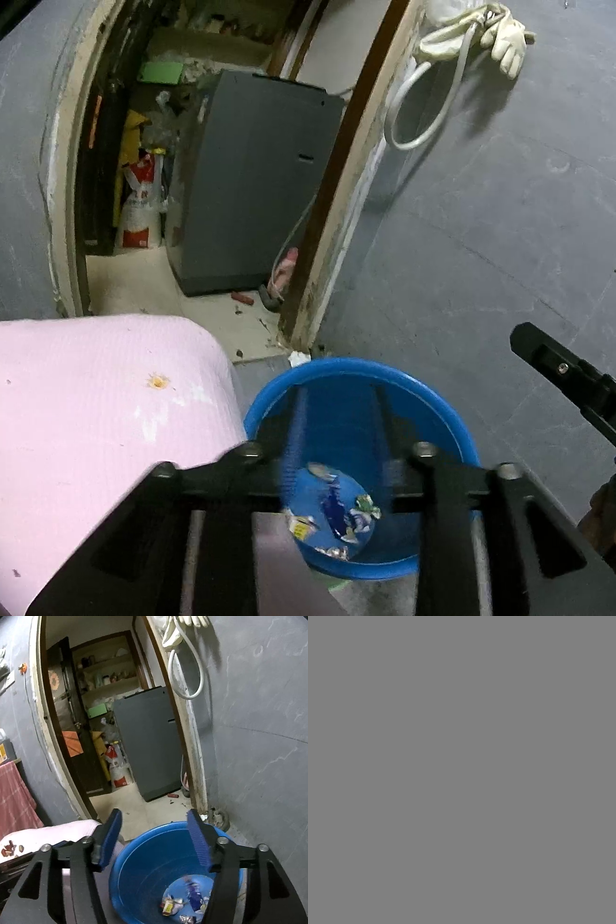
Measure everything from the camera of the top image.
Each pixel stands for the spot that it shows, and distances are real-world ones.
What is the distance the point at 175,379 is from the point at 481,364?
62.0 centimetres

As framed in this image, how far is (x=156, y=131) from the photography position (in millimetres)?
1126

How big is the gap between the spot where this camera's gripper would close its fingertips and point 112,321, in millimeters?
198

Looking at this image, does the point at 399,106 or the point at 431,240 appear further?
the point at 431,240

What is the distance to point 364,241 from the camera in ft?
2.72

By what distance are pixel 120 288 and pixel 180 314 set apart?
0.33 m

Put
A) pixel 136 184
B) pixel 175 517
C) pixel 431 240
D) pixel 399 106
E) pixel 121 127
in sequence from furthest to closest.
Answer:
pixel 136 184, pixel 121 127, pixel 431 240, pixel 399 106, pixel 175 517

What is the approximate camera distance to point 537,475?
407 mm

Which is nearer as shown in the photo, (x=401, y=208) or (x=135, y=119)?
(x=401, y=208)

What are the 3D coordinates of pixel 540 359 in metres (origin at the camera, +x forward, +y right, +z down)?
(0.109, 0.115, 0.025)

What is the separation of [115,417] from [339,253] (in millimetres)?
752

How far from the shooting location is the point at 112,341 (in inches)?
7.29

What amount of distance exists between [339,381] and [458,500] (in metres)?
0.32

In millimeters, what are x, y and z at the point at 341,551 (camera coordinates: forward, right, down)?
(347, 44, 392)

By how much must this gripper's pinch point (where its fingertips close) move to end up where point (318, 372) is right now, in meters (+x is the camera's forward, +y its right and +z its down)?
(0.220, 0.001, 0.038)

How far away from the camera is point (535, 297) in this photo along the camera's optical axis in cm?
44.8

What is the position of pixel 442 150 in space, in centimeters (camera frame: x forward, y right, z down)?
(60.3, 33.0, -40.7)

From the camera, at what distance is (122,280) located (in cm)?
106.9

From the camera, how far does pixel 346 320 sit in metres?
0.97

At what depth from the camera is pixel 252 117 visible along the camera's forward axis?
0.79 meters

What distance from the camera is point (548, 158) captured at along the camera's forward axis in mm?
377

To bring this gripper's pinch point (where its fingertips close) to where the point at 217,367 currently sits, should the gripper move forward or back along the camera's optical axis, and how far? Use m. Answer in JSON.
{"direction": "forward", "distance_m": 0.085}

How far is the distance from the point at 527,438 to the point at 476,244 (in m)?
0.45

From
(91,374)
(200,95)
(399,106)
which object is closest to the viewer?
(91,374)

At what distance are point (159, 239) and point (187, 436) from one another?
149.6 centimetres

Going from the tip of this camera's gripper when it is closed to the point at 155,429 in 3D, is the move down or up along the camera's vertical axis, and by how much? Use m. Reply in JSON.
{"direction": "down", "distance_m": 0.027}

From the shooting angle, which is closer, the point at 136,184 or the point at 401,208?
the point at 401,208
